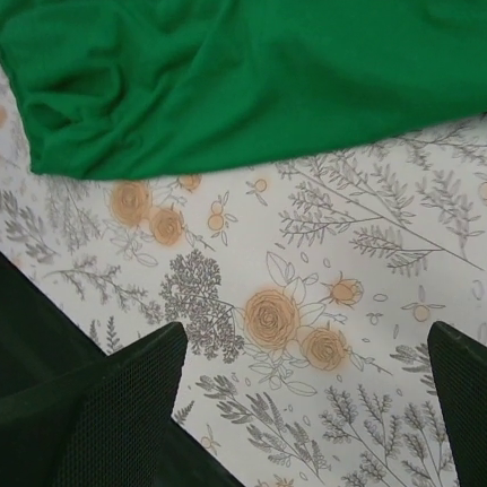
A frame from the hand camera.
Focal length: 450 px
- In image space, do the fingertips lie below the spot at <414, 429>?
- No.
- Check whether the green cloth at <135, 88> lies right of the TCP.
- No.
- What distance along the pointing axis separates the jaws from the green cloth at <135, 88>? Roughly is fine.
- 9 in.
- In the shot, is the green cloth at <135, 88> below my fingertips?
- No.
